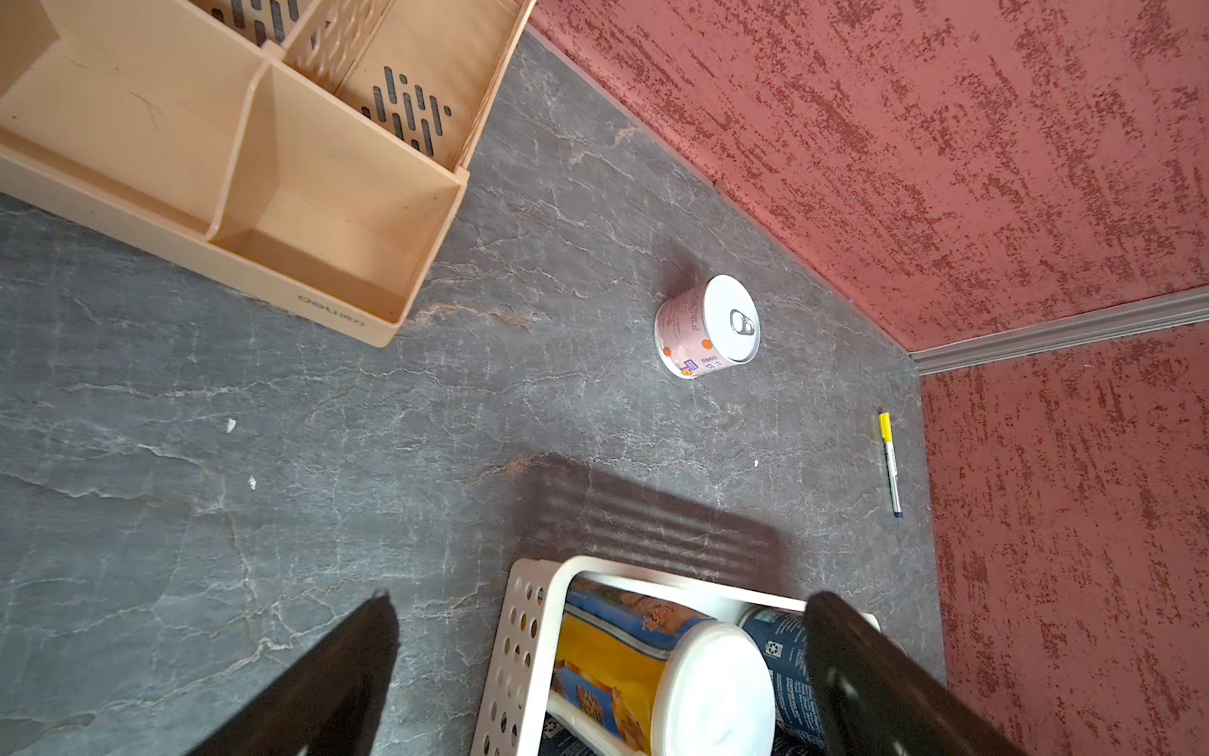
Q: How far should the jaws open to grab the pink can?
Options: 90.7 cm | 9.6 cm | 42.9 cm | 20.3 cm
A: 9.6 cm
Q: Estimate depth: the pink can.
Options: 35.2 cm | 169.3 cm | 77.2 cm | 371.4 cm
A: 35.2 cm
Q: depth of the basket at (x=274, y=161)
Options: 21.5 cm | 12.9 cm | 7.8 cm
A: 21.5 cm
